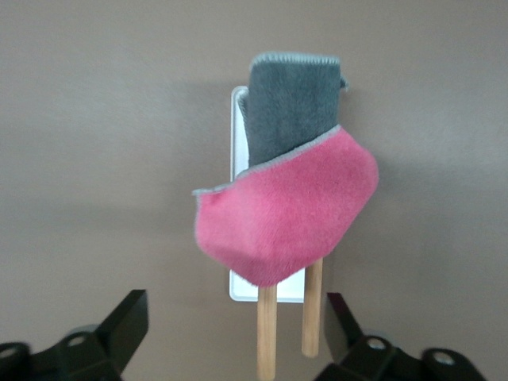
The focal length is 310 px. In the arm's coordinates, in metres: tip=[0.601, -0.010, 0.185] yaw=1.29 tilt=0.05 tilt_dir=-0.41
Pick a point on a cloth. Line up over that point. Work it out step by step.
Cloth: pixel (290, 206)
Spot straight below the gripper: (243, 265)
Offset right in the image ≈ 0.034 m
Offset up in the image ≈ 0.044 m
Image right, in the arm's axes = (cos(yaw), sin(yaw)) = (cos(1.29), sin(1.29)) = (0.277, 0.961)
Image up, in the arm's axes = (-sin(yaw), cos(yaw)) = (-0.961, 0.277)
Move = offset right × image right + offset up × image up = 0.034 × (0.277, 0.961) + 0.044 × (-0.961, 0.277) = (-0.033, 0.045) m
New position = tip + move = (0.601, -0.010) + (-0.033, 0.045) = (0.568, 0.035) m
Distance to move = √((-0.033)² + 0.045²) = 0.056 m
Lined up before moving (within 0.02 m)? 0.056 ≥ 0.02, so no
